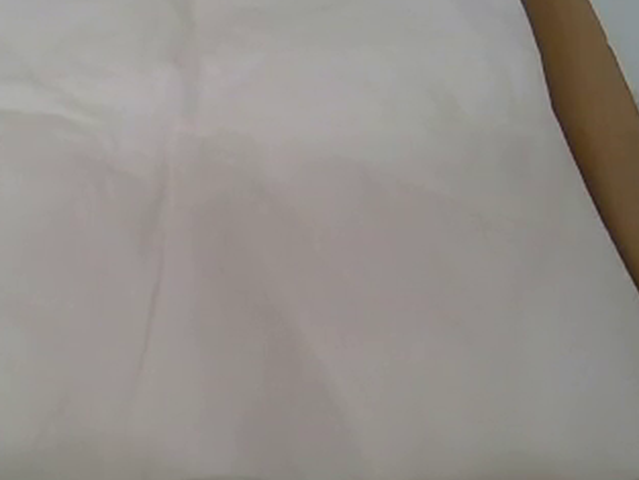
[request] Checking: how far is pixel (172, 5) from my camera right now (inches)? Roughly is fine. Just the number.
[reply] 9
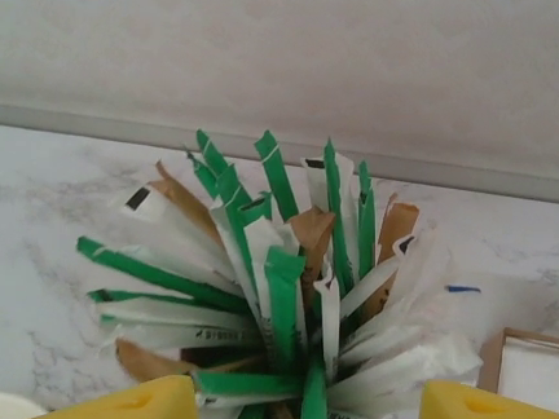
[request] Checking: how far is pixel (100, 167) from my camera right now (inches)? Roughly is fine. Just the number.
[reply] 19
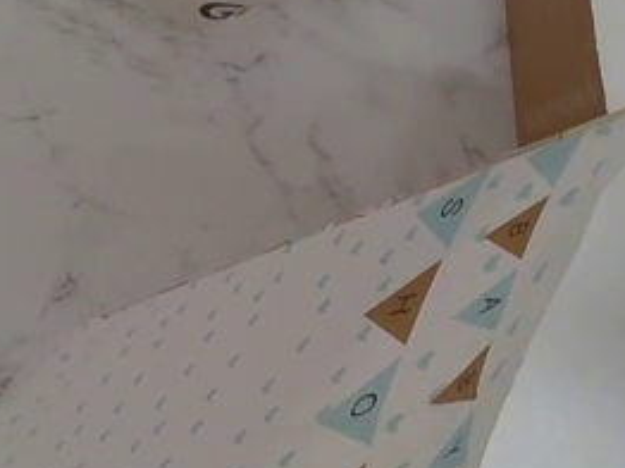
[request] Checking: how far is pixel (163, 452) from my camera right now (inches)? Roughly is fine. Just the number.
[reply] 8
